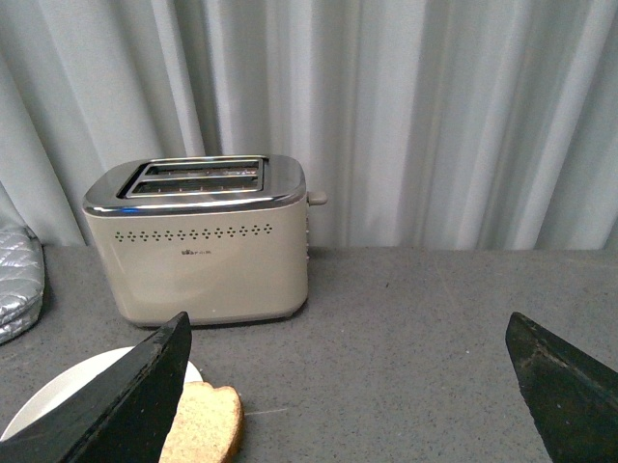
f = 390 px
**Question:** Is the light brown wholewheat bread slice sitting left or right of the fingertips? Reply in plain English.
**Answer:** To grasp the light brown wholewheat bread slice, the jaws have to slide left.

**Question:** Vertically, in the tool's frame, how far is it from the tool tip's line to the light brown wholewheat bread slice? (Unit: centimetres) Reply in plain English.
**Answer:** Viewed through the wrist-mounted camera, the light brown wholewheat bread slice is displaced vertically from the gripper's boresight by 25.2 cm down.

